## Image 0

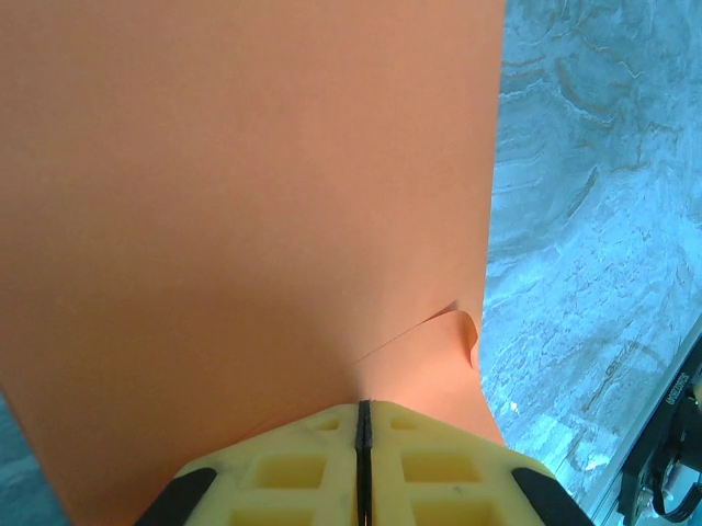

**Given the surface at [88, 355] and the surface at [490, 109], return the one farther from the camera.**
the surface at [490, 109]

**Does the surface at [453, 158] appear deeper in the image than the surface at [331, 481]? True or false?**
true

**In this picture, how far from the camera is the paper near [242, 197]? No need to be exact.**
approximately 7 cm

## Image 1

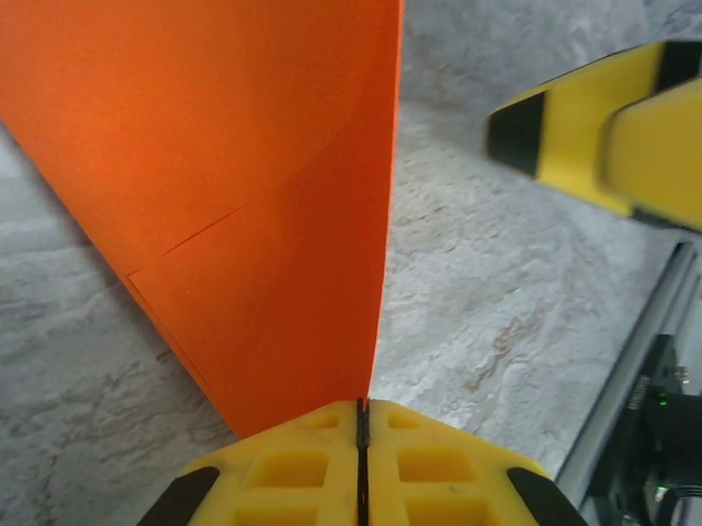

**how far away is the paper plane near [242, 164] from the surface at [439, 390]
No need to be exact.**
approximately 11 cm

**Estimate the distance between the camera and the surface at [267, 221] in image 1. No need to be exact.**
approximately 11 cm

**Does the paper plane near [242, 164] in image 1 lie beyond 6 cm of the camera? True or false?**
true

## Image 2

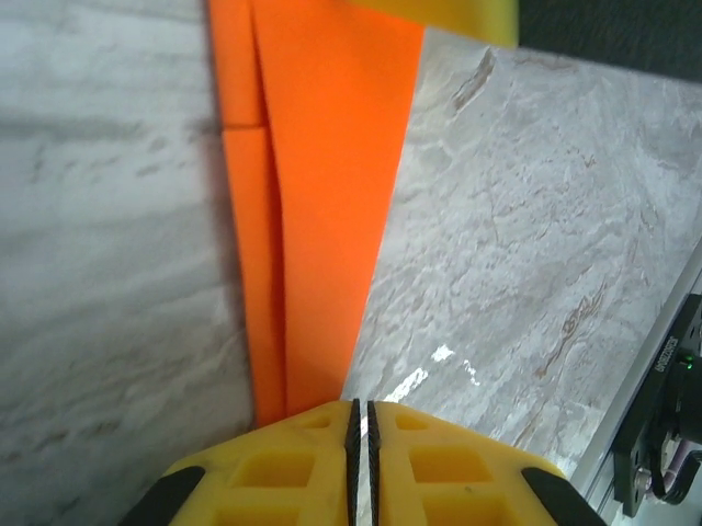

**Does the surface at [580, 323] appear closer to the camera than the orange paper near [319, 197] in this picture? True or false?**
false

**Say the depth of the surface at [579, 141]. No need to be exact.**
approximately 17 cm

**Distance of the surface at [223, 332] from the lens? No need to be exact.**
approximately 7 cm

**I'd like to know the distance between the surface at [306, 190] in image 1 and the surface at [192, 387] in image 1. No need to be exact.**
approximately 6 cm

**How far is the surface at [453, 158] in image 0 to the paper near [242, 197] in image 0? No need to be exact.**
approximately 5 cm

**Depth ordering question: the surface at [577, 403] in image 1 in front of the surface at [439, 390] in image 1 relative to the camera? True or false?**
false

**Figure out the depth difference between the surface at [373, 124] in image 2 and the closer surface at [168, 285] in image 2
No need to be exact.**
approximately 2 cm

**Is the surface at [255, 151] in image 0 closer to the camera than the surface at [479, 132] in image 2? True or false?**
true

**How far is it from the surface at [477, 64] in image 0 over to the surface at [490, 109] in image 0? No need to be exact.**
approximately 1 cm

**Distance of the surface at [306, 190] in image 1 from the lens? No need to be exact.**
approximately 12 cm

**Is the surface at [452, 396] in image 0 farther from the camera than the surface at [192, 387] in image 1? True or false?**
true

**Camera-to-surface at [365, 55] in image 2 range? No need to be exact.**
approximately 8 cm

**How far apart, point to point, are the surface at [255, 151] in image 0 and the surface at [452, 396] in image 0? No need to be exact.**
approximately 9 cm

